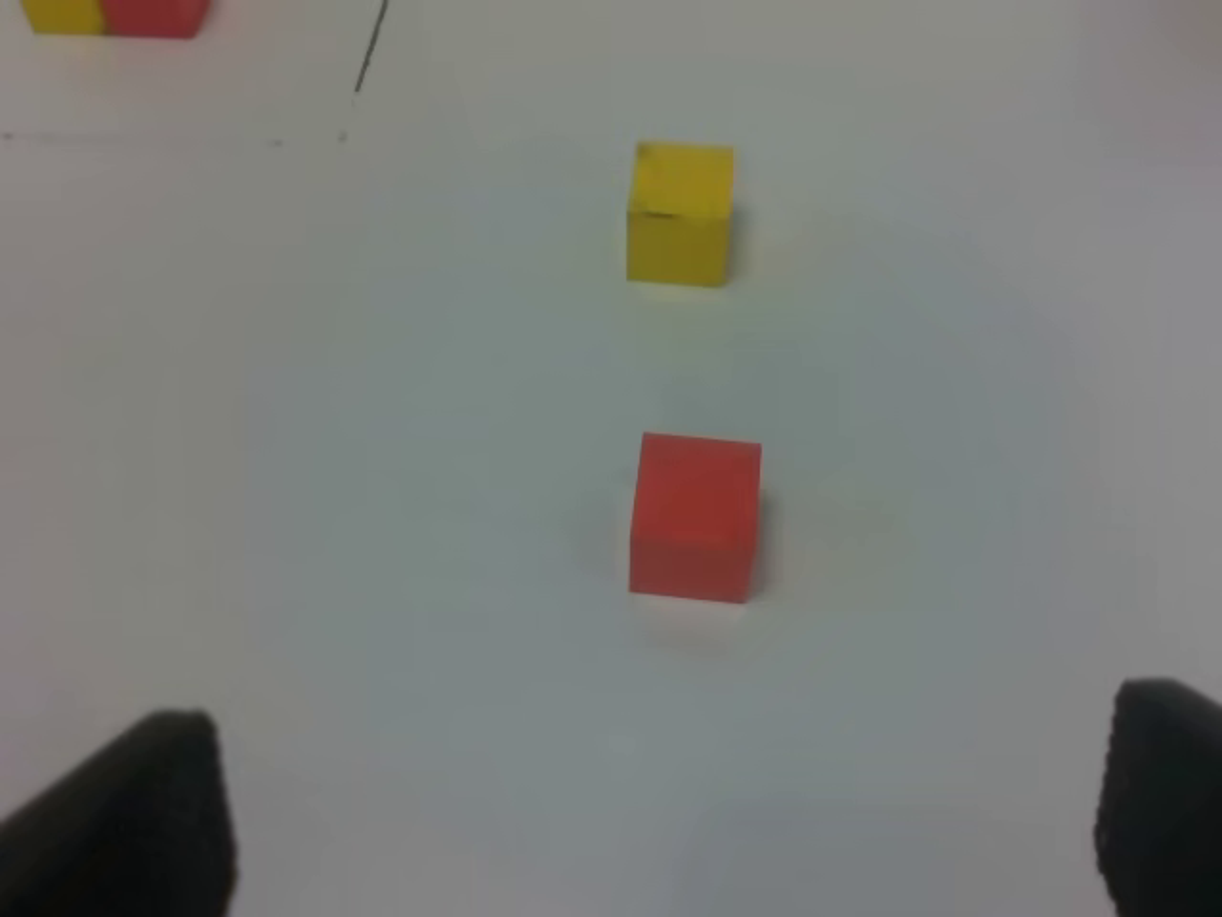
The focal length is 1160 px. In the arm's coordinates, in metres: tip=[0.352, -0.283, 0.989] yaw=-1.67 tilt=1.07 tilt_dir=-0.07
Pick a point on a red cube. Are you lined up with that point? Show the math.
Red cube: pixel (694, 516)
Where the gripper would land if lowered straight down: below the picture
Error right in the picture ≈ 0.022 m
Error up in the picture ≈ 0.165 m
Picture right, in the arm's axes = (cos(yaw), sin(yaw)) = (cos(-1.67), sin(-1.67)) = (-0.099, -0.995)
Picture up, in the arm's axes = (-sin(yaw), cos(yaw)) = (0.995, -0.099)
Move = error right × picture right + error up × picture up = 0.022 × (-0.099, -0.995) + 0.165 × (0.995, -0.099) = (0.162, -0.038) m
Goal = tip + move = (0.352, -0.283) + (0.162, -0.038) = (0.514, -0.321) m
Distance to move = √(0.162² + (-0.038)²) = 0.166 m
Lined up (within 0.02 m)? 0.166 ≥ 0.02, so no
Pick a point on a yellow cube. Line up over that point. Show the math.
Yellow cube: pixel (682, 214)
Where the gripper would land if lowered straight down: below the picture
Error right in the picture ≈ 0.025 m
Error up in the picture ≈ 0.303 m
Picture right, in the arm's axes = (cos(yaw), sin(yaw)) = (cos(-1.67), sin(-1.67)) = (-0.099, -0.995)
Picture up, in the arm's axes = (-sin(yaw), cos(yaw)) = (0.995, -0.099)
Move = error right × picture right + error up × picture up = 0.025 × (-0.099, -0.995) + 0.303 × (0.995, -0.099) = (0.299, -0.055) m
Goal = tip + move = (0.352, -0.283) + (0.299, -0.055) = (0.651, -0.338) m
Distance to move = √(0.299² + (-0.055)²) = 0.304 m
Lined up before moving (within 0.02 m)? 0.304 ≥ 0.02, so no
